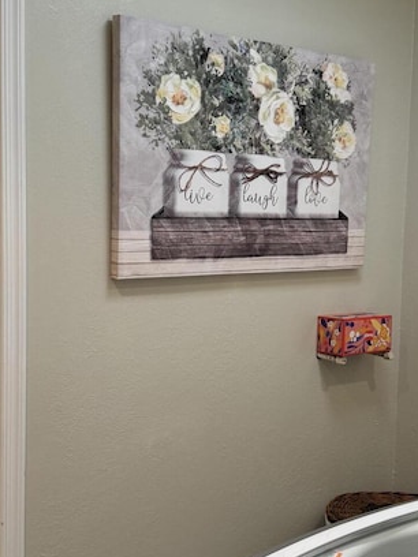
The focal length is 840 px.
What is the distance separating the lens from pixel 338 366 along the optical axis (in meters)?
2.70

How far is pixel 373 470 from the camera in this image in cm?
284

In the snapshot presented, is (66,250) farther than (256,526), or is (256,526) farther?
(256,526)

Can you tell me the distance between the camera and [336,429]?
8.94 feet

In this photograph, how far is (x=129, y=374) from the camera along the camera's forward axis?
7.43ft

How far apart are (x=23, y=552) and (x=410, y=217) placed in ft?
5.20

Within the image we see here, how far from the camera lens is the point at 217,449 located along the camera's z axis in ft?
8.06

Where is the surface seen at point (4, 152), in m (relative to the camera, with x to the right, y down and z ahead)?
(-0.47, -0.29, 2.01)

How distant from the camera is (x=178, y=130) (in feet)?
7.27

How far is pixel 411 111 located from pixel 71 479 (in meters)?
1.60

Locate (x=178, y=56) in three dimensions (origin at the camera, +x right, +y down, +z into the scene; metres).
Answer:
(-0.08, -0.57, 2.20)

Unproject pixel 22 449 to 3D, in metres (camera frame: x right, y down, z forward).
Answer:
(-0.46, 0.42, 2.11)

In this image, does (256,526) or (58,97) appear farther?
(256,526)

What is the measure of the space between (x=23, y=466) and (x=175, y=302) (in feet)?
1.90

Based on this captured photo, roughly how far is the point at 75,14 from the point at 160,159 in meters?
0.40

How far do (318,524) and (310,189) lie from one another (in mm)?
1088

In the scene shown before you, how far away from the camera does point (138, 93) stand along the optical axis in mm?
2146

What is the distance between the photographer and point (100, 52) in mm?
2133

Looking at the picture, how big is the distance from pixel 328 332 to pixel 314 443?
1.22ft

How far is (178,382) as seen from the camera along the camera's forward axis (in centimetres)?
236

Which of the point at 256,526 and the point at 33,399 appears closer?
the point at 33,399
